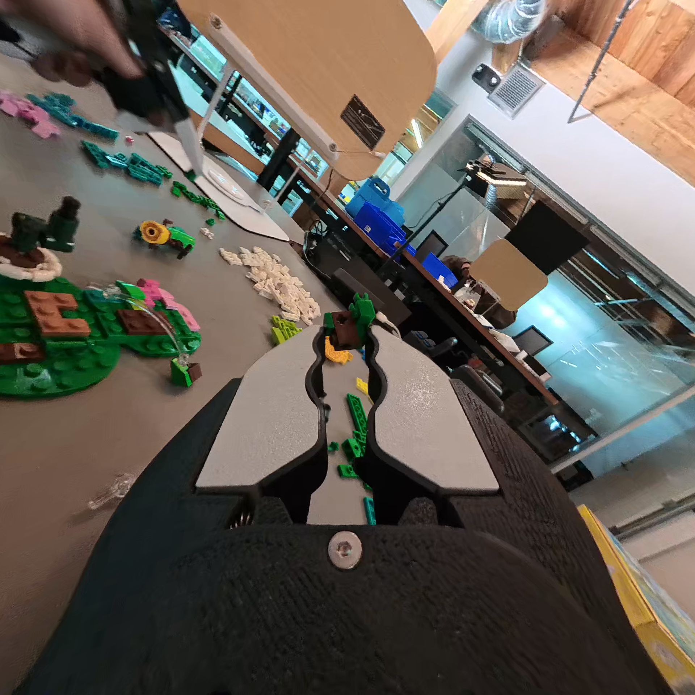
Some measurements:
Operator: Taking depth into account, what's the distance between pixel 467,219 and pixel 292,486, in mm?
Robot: ~4177 mm
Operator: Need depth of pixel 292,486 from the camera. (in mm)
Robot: ~69 mm
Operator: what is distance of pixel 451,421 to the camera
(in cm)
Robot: ~8 cm
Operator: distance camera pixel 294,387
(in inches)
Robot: ~4 in
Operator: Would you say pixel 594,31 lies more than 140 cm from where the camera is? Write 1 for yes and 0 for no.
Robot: 1
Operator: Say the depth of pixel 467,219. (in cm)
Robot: ~361 cm
